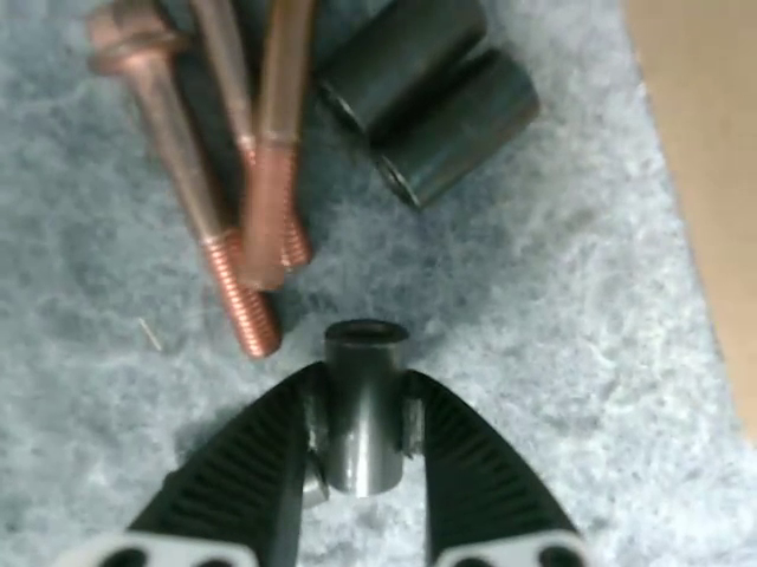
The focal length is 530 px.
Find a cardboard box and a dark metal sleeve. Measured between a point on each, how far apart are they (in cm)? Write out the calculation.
Cardboard box: at (694, 44), depth: about 10.8 cm
Dark metal sleeve: at (363, 349), depth: about 10.8 cm
Difference across the image: about 9.1 cm
Depth difference = 10.8 - 10.8 = 0.0 cm
Straight-line distance = sqrt(difference across the image^2 + depth difference^2) = sqrt(9.1^2 + 0.0^2) = 9.1 cm
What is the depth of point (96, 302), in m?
0.12
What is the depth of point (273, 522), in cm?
8.1
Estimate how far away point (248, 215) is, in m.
0.11
